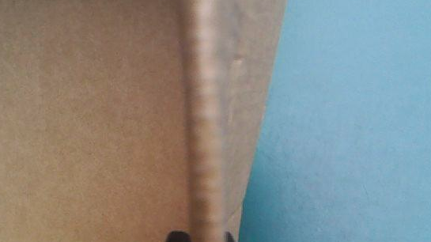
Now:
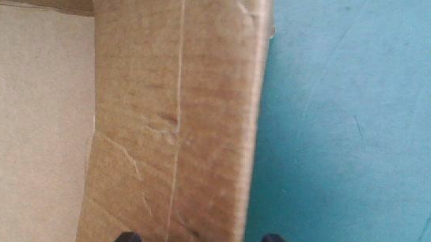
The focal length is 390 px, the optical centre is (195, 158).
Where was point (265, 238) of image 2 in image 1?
on the gripper
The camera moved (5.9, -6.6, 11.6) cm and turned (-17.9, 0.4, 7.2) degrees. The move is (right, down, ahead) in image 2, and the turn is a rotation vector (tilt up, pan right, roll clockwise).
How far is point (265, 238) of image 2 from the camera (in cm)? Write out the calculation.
Match in image 1: it moves with the camera, so can't triangulate
Depth by eye ≈ 11.5 cm
